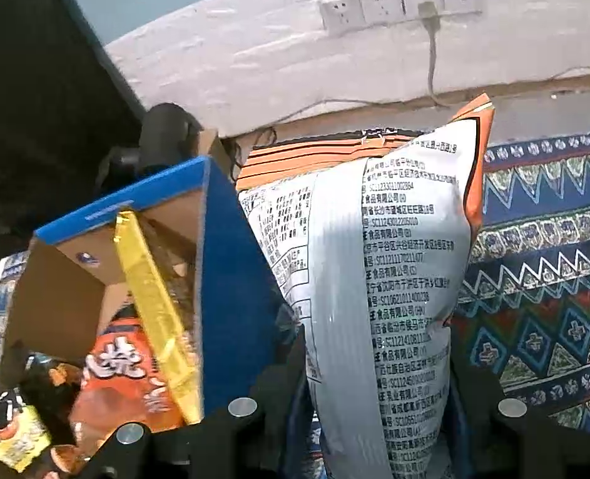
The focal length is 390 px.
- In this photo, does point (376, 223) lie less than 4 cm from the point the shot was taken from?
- No
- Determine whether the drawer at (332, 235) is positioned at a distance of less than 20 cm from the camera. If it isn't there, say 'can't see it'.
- can't see it
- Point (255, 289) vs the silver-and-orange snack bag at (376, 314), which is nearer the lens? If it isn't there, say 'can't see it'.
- The silver-and-orange snack bag at (376, 314)
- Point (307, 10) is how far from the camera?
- About 69.6 cm
